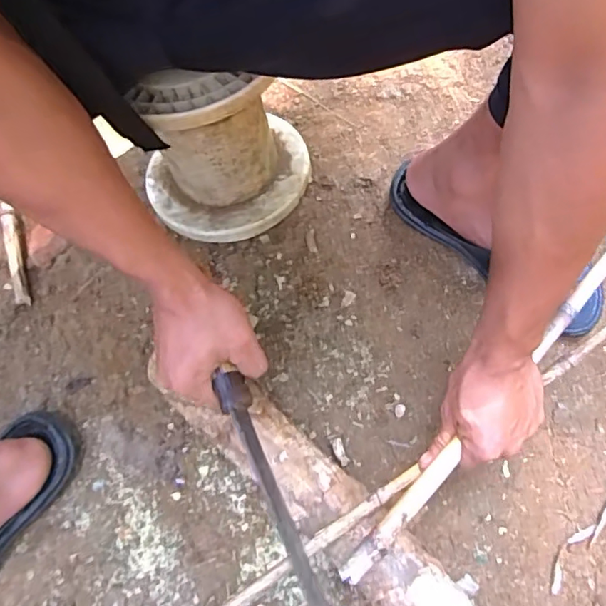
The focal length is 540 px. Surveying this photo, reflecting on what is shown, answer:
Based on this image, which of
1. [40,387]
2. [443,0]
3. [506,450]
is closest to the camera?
[443,0]

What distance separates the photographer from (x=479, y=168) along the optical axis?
1.535ft

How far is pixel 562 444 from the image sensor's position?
0.561 metres

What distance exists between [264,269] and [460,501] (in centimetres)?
33.4

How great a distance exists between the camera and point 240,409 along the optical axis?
475 millimetres

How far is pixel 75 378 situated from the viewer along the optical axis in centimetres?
65.3

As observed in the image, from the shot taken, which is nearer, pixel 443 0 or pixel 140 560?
pixel 443 0

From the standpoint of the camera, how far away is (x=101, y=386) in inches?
25.28

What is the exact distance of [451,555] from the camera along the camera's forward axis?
54.4 centimetres

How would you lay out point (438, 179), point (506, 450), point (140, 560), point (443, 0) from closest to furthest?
point (443, 0) < point (506, 450) < point (438, 179) < point (140, 560)

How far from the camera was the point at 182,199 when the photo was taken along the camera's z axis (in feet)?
2.175

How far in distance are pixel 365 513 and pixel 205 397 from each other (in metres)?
0.176

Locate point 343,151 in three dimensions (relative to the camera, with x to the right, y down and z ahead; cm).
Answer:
(5.7, -19.9, 68.3)

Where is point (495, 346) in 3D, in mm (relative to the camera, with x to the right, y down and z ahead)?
(153, 33, 405)

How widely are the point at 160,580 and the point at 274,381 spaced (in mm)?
212

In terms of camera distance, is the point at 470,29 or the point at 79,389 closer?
the point at 470,29

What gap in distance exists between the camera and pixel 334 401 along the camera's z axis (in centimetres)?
60.8

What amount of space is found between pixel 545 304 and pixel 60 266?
1.901 ft

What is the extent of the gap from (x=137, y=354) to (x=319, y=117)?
373 mm

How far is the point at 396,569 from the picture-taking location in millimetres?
496

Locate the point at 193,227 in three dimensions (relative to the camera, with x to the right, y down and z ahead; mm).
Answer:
(-119, -91, 649)

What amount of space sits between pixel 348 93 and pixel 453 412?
471 millimetres
